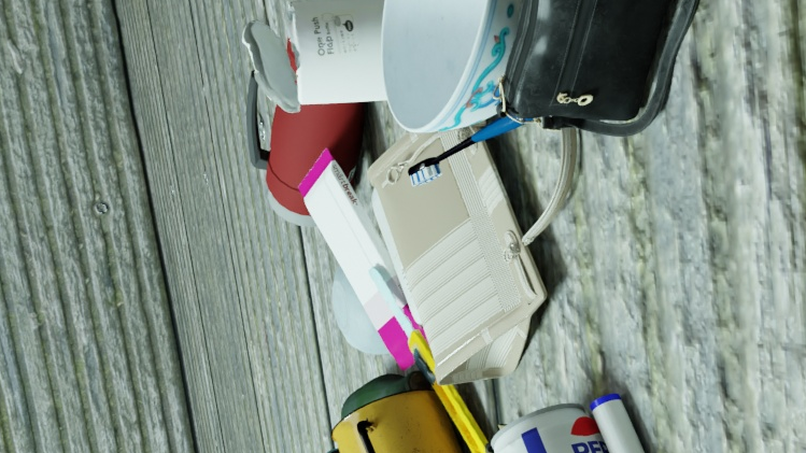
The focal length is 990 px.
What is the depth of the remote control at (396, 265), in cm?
81.6
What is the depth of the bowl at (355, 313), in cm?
96.0
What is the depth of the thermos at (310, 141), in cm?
89.7
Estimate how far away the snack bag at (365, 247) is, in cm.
87.0
